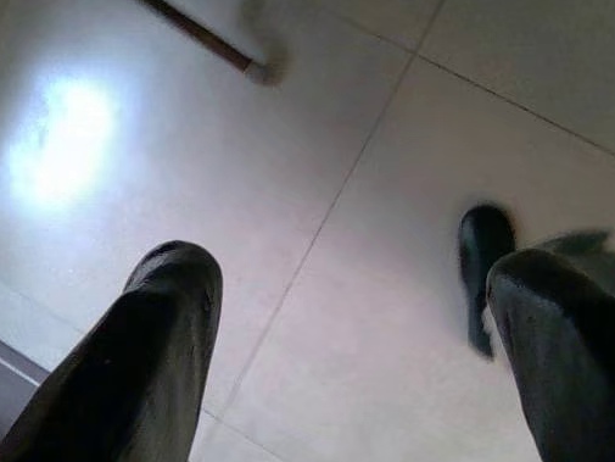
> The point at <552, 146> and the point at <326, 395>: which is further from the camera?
The point at <326, 395>
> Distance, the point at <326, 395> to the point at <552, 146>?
438 millimetres
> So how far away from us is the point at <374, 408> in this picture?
676 millimetres
